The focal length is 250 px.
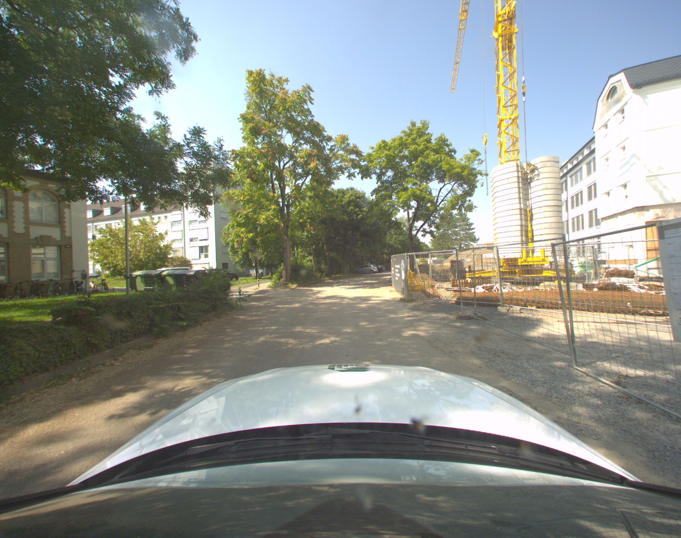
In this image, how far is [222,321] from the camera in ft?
23.4

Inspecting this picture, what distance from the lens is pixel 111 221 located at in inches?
2058

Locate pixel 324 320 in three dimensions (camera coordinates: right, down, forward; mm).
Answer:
(-580, 1478, 7180)

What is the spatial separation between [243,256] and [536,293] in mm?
29797

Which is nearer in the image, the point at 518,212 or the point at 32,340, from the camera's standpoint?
the point at 32,340

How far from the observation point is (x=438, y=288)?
13.9 metres

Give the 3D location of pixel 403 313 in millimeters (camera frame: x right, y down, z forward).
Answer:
(1840, 1417, 8022)

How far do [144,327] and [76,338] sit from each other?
1534 mm

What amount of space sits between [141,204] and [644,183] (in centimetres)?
3801

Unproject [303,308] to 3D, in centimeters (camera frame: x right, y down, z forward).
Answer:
(-154, 146, 928)

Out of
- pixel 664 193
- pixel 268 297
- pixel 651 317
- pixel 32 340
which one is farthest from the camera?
pixel 664 193

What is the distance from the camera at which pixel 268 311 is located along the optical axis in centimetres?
868

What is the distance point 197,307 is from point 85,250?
18.1 metres

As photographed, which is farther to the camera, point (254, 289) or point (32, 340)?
point (254, 289)

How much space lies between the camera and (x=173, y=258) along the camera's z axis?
40981mm

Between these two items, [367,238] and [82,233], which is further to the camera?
[367,238]

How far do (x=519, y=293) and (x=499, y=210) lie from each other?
766cm

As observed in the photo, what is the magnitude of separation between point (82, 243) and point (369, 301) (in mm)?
20602

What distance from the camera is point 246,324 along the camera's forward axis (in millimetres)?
6794

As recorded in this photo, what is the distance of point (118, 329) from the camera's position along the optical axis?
4.59m

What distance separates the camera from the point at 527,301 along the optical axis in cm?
837

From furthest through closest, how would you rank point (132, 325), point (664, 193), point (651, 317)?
1. point (664, 193)
2. point (651, 317)
3. point (132, 325)

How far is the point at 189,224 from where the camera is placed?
4618 centimetres
